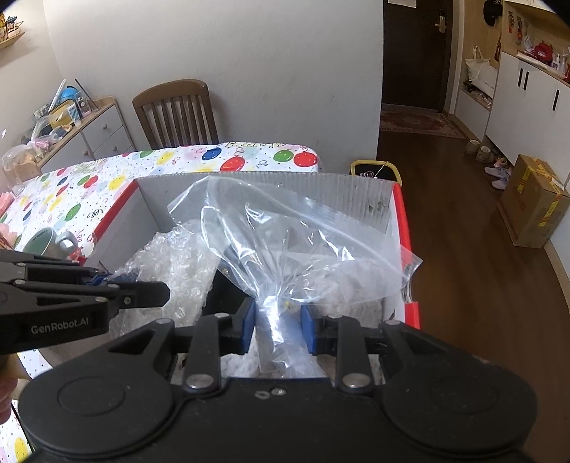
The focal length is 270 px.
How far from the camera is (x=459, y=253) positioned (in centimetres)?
112.9

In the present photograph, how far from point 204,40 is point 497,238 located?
1.80 meters

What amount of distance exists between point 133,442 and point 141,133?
1.51 meters

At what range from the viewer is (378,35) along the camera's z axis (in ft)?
2.48

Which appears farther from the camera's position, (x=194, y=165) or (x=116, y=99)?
(x=116, y=99)

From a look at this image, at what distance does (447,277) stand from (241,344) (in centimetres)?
125.8

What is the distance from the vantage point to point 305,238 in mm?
163

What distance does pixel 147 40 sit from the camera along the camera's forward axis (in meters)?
0.81

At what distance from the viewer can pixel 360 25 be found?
2.421 feet

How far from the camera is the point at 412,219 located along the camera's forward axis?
51.86 inches

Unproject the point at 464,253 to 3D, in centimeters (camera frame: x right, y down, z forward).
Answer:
(94.7, 5.1, 112.5)

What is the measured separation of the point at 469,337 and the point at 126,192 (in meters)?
1.22

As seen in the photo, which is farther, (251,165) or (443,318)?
(443,318)

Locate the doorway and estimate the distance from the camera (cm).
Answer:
[413, 53], 183.9 cm

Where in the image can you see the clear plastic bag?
(303, 242)

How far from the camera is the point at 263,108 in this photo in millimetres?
1080

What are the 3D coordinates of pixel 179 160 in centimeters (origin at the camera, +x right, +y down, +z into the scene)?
(-19.7, -16.2, 47.8)

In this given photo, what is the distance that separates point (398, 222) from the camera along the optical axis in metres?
0.18

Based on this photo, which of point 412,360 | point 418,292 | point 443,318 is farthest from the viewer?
point 418,292
